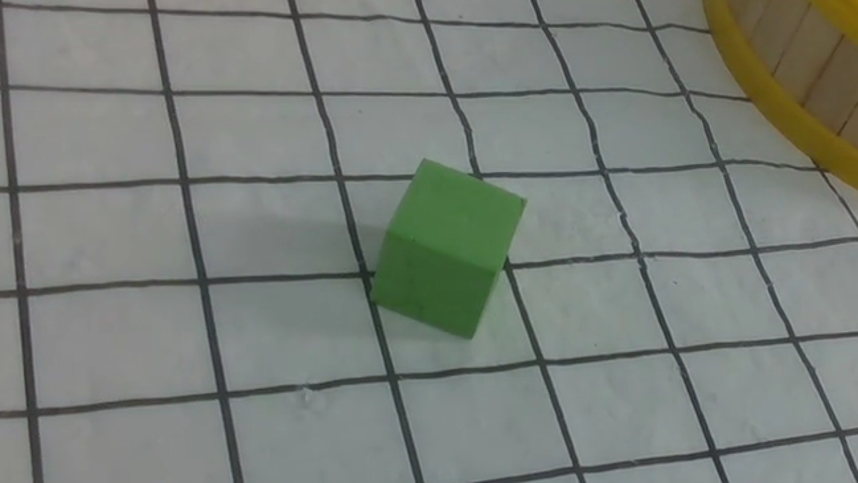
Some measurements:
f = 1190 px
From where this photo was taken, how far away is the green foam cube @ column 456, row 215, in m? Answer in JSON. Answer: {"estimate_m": 0.369}
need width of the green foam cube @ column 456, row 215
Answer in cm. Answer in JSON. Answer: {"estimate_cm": 3.6}
